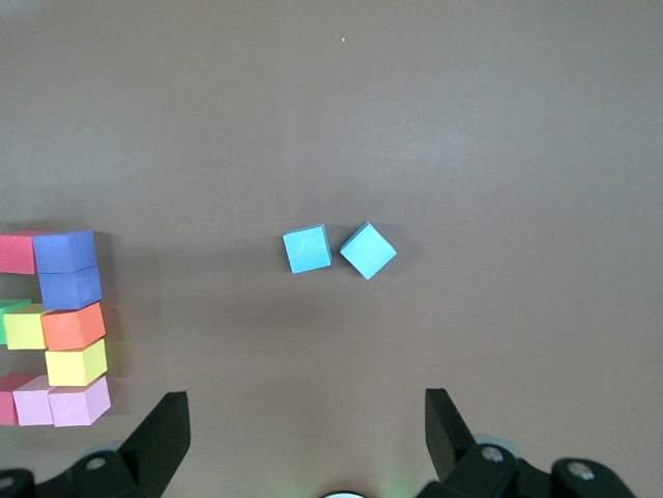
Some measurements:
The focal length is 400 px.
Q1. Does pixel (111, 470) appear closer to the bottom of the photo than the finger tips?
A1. yes

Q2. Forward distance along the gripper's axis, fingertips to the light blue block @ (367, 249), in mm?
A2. 441

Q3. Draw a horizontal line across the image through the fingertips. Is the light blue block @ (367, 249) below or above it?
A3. above

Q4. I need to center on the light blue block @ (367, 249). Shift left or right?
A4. right

